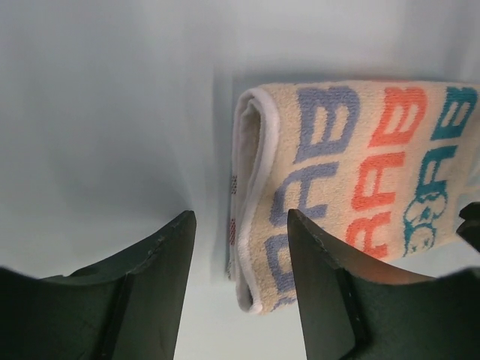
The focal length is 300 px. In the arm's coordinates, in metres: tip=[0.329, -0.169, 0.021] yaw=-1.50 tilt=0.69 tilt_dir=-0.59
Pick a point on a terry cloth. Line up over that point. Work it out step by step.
Terry cloth: pixel (376, 159)
Going straight down, the gripper lands at: (237, 212)
Error right in the image ~ 0.081 m
Error up in the image ~ 0.019 m
Image right, in the arm's axes = (cos(yaw), sin(yaw)) = (cos(-1.50), sin(-1.50)) = (0.071, -0.997)
Image up, in the arm's axes = (-sin(yaw), cos(yaw)) = (0.997, 0.071)
Move = error right * image right + error up * image up = 0.081 * (0.071, -0.997) + 0.019 * (0.997, 0.071) = (0.025, -0.079) m
Goal = tip + move = (0.329, -0.169) + (0.025, -0.079) = (0.354, -0.248) m
Length of the move = sqrt(0.025**2 + (-0.079)**2) = 0.083 m
Lined up to begin with (within 0.02 m)? 0.083 >= 0.02, so no
